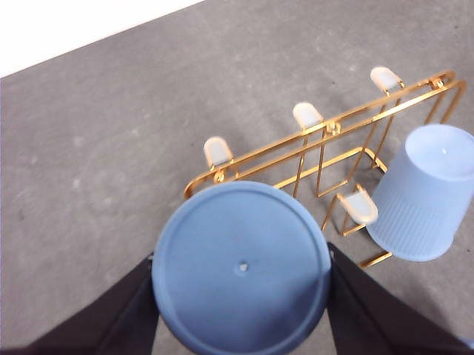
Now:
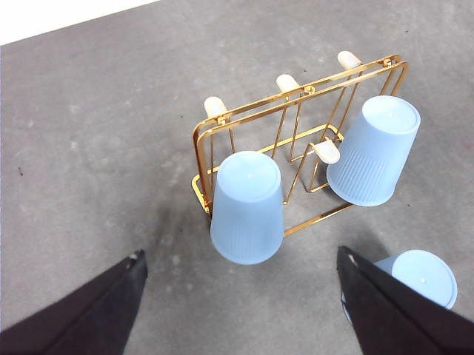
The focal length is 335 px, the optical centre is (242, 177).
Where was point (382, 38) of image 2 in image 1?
[427, 37]
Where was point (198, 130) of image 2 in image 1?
[191, 188]
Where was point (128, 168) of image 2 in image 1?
[132, 208]
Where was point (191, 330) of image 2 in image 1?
out of view
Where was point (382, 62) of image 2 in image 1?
[430, 83]
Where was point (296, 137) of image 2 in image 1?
[324, 165]
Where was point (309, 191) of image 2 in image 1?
[342, 233]
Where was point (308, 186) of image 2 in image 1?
[340, 227]
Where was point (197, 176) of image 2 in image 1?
hidden
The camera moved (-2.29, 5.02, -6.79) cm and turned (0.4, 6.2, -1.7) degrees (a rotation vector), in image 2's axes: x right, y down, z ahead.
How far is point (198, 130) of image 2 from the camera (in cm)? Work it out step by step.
Match in image 1: (191, 188)
Lens distortion: small
With the camera's turn undone = (191, 188) rotated by (-0.4, -6.2, 1.7) degrees = (153, 189)
Parallax in y = 189 - 130 = 59 px
Pixels from centre = 189 - 177 = 12 px
Depth = (focal length · move down - pixels from centre · move ahead) / parallax = (335 · 5.02 - 12 · (-6.79)) / 59 = (1681.7 - (-81.48)) / 59 = 1763.18 / 59 = 29.9 cm
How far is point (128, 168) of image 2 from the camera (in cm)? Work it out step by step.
Match in image 1: (132, 208)
Lens distortion: small
With the camera's turn undone = (132, 208) rotated by (-0.4, -6.2, 1.7) degrees = (89, 208)
Parallax in y = 208 - 168 = 40 px
Pixels from centre = 208 - 177 = 31 px
Depth = (focal length · move down - pixels from centre · move ahead) / parallax = (335 · 5.02 - 31 · (-6.79)) / 40 = (1681.7 - (-210.49)) / 40 = 1892.19 / 40 = 47.3 cm
